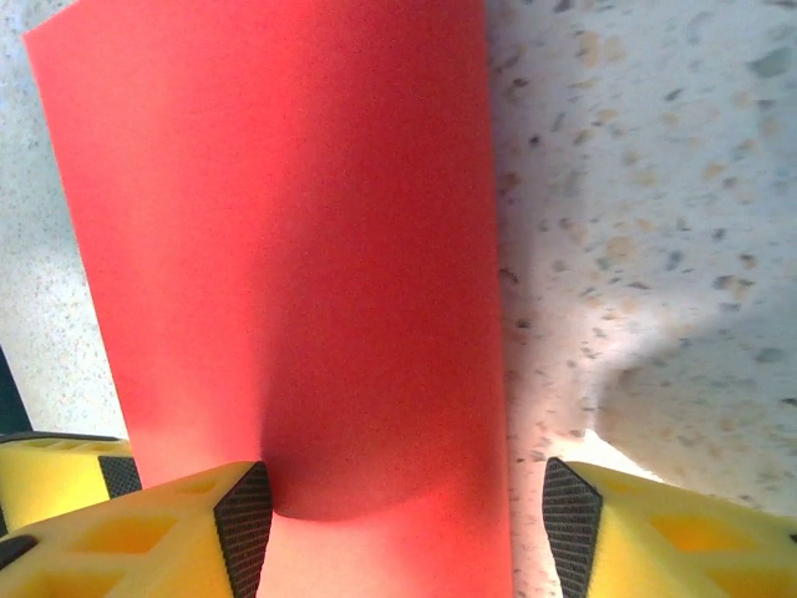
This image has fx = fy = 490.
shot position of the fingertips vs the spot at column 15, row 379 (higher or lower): Lower.
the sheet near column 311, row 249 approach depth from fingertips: 0.4in.
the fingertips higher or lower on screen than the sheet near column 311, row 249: Lower.
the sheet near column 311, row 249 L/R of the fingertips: Left.
